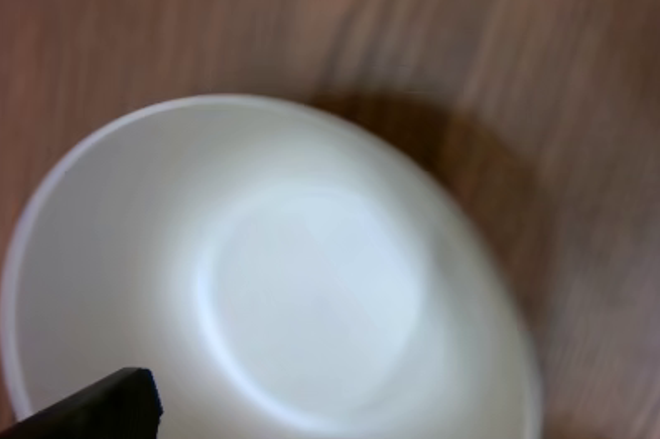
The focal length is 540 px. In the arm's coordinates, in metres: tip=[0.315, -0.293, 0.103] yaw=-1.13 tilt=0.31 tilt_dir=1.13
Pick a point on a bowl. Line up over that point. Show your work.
Bowl: at (246, 256)
Spot straight below the gripper: (465, 241)
Error right in the picture ≈ -0.088 m
Error up in the picture ≈ -0.011 m
Picture right, in the arm's axes = (cos(yaw), sin(yaw)) = (cos(-1.13), sin(-1.13)) = (0.427, -0.904)
Picture up, in the arm's axes = (-sin(yaw), cos(yaw)) = (0.904, 0.427)
Move = error right × picture right + error up × picture up = -0.088 × (0.427, -0.904) + (-0.011) × (0.904, 0.427) = (-0.048, 0.075) m
New position = tip + move = (0.315, -0.293) + (-0.048, 0.075) = (0.267, -0.218) m
Length of the move = √((-0.048)² + 0.075²) = 0.089 m
Lined up to begin with (within 0.02 m)? 0.089 ≥ 0.02, so no
